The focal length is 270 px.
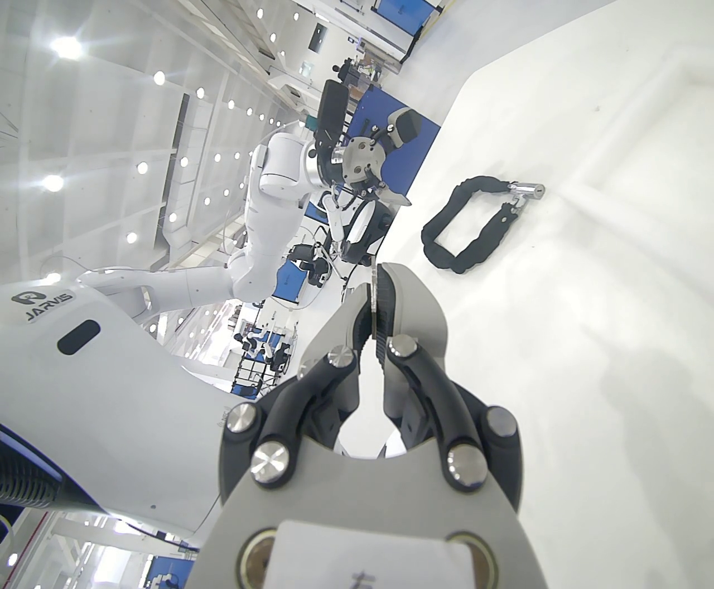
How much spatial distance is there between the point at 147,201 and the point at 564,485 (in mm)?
5538

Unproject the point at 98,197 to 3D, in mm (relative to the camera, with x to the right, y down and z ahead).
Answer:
(-3524, -1149, 3238)

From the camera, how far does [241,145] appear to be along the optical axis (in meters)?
5.81

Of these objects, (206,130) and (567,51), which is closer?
(567,51)

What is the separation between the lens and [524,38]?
1.71 m

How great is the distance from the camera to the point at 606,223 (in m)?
0.26

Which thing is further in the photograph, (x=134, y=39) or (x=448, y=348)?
(x=134, y=39)

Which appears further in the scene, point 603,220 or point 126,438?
point 126,438

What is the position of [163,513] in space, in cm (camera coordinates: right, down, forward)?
(-26.8, 30.2, 32.0)

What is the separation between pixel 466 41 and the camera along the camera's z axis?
8.908ft

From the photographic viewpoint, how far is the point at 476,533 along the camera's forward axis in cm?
4.7

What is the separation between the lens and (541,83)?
420mm

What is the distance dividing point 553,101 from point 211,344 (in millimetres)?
5832

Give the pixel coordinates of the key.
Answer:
(374,299)

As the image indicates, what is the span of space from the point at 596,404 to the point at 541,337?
0.08m

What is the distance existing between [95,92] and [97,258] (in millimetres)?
2181

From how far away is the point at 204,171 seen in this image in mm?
5092

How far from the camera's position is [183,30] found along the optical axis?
3.36 m
